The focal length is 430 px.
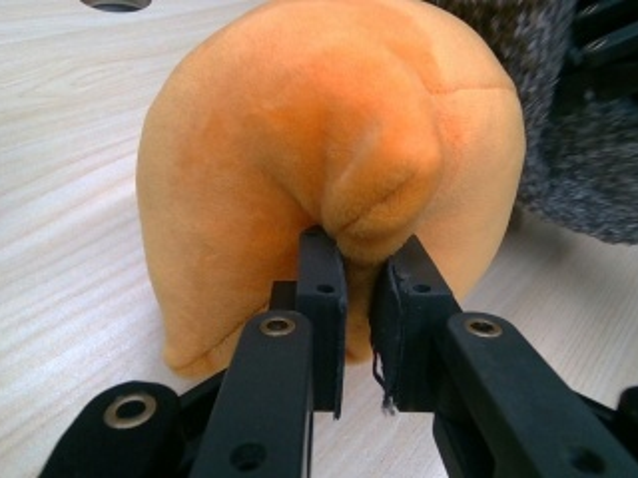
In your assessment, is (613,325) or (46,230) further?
(613,325)

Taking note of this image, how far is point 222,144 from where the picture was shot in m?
0.093

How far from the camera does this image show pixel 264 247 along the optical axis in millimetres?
106

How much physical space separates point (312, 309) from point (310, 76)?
0.045 m

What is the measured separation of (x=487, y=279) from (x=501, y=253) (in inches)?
0.88

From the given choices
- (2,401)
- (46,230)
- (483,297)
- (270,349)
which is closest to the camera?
(270,349)

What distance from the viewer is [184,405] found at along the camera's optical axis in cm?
6.6

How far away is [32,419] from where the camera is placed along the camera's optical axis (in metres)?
0.138

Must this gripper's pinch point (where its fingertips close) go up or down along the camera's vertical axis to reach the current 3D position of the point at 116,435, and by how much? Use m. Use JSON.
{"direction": "down", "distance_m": 0.017}

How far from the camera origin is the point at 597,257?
0.246m

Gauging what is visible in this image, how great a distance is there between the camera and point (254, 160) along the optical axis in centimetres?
9.3

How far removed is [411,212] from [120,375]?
0.402ft

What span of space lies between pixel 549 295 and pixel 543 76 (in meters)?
0.115

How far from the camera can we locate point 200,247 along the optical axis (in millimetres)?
109

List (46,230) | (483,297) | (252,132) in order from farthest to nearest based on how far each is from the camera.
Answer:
(483,297) > (46,230) > (252,132)

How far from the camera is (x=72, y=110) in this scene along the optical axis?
22.6 centimetres

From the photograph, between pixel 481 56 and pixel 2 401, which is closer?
pixel 481 56

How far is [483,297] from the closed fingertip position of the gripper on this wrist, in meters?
0.122

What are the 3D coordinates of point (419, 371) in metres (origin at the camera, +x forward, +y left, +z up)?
(0.081, -0.019, -0.025)

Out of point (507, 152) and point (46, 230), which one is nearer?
point (507, 152)

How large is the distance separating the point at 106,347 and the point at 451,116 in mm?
140

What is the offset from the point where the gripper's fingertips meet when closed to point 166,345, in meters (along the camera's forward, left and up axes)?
(0.039, 0.063, -0.030)

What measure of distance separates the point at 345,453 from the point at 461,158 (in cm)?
11.3

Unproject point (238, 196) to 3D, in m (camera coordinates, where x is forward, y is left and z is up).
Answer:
(0.098, 0.018, 0.010)

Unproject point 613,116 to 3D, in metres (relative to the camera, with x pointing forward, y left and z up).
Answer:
(0.155, -0.106, 0.044)

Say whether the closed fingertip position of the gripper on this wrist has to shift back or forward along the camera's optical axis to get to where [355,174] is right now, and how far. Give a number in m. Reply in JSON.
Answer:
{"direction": "back", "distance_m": 0.030}

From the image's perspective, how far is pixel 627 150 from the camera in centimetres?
15.9
